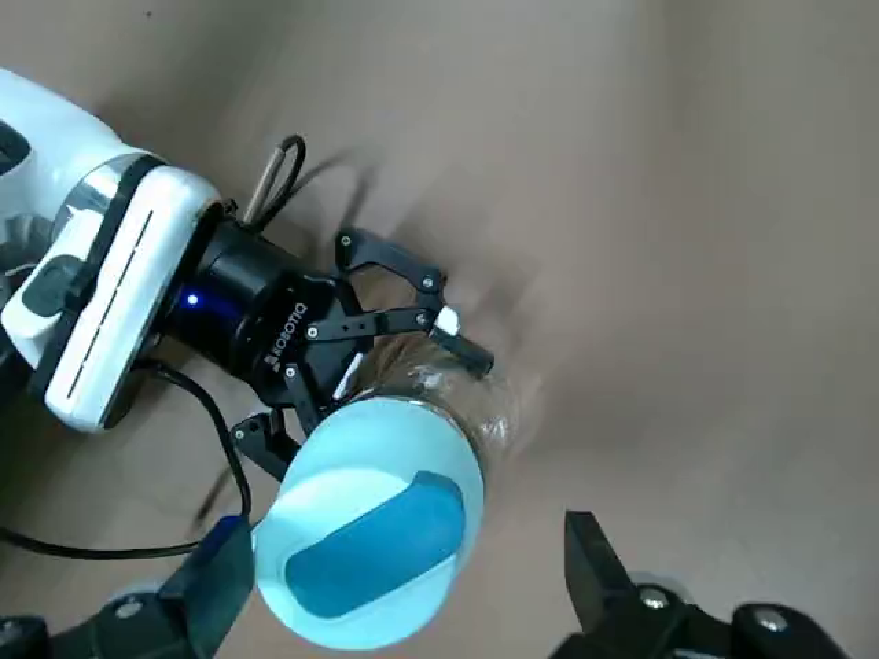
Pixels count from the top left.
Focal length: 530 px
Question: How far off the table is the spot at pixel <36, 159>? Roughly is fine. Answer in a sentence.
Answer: Its height is 11 centimetres.

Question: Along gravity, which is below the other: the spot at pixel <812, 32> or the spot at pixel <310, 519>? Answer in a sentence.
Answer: The spot at pixel <812, 32> is lower.

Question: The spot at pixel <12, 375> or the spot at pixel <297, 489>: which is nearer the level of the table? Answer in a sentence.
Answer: It's the spot at pixel <12, 375>.

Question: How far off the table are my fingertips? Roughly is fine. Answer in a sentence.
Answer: The tips are 19 centimetres up.

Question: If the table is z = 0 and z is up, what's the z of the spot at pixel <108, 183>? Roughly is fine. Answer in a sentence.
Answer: Its height is 10 centimetres.

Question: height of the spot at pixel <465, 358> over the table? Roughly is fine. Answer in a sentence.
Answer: Its height is 6 centimetres.

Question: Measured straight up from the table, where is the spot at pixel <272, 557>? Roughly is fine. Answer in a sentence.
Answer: Its height is 21 centimetres.

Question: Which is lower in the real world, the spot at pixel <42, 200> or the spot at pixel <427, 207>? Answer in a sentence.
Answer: It's the spot at pixel <427, 207>.

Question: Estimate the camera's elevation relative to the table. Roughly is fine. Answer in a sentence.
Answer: It's 34 centimetres up.

